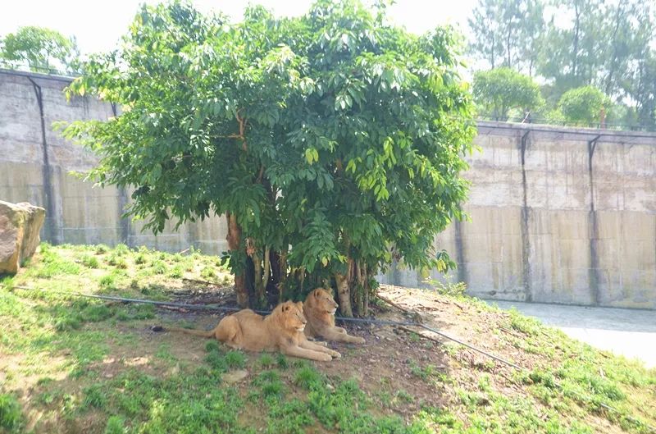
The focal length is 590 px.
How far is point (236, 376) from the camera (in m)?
7.090
